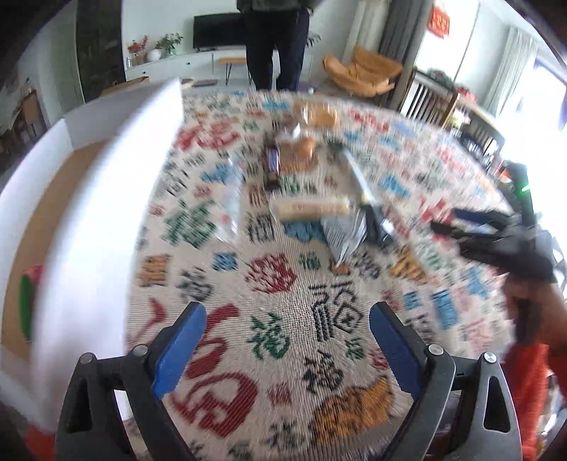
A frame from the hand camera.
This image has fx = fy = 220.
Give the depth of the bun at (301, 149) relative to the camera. Around 31.9 cm.
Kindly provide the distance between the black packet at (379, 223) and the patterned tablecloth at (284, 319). Roughly 16.4 cm.
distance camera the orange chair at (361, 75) 159.9 cm, roughly.
